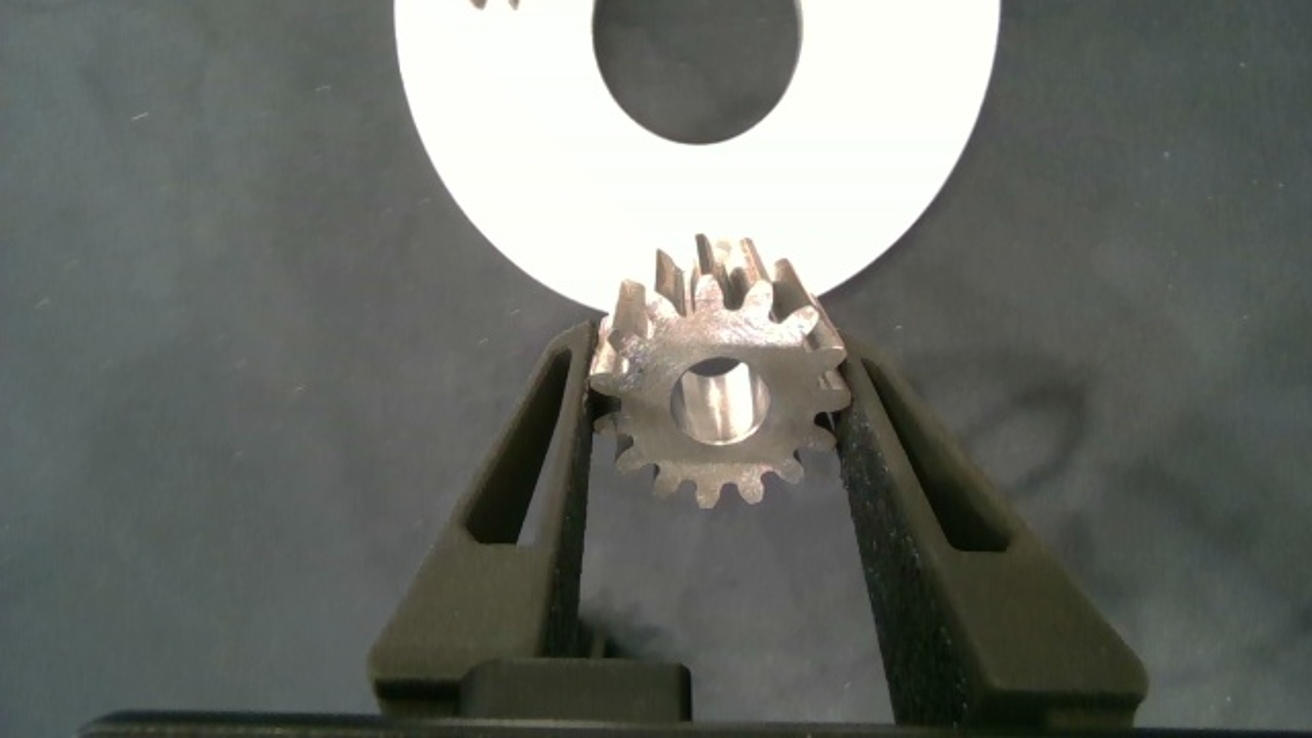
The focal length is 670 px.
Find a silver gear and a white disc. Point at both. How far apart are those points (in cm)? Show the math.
Silver gear: pixel (722, 351), depth ≈ 10.2 cm
White disc: pixel (585, 193), depth ≈ 16.8 cm
Gap in the image plane ≈ 5.0 cm
Depth gap = 16.8 − 10.2 = 6.6 cm
Total distance = √(gap in the image plane² + depth gap²) = √(5.0² + 6.6²) = 8.3 cm
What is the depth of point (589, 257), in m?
0.171
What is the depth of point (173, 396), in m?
0.187
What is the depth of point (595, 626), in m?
0.204
